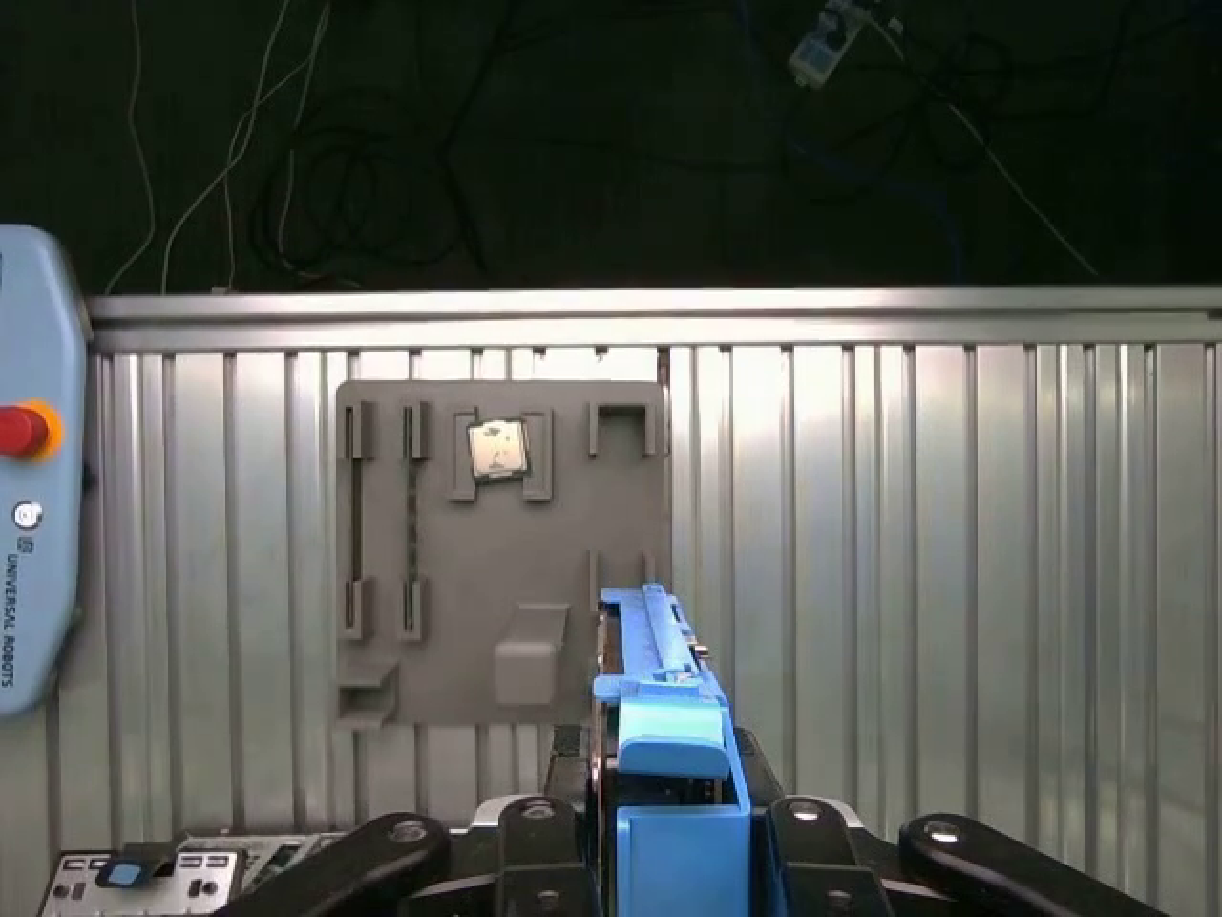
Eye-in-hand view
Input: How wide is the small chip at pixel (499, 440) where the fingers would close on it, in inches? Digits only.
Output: 1.4
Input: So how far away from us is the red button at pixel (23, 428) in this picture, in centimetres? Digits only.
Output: 42.9
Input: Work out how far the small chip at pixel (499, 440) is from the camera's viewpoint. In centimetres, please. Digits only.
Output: 46.6
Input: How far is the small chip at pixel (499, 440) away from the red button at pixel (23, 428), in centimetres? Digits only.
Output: 27.2
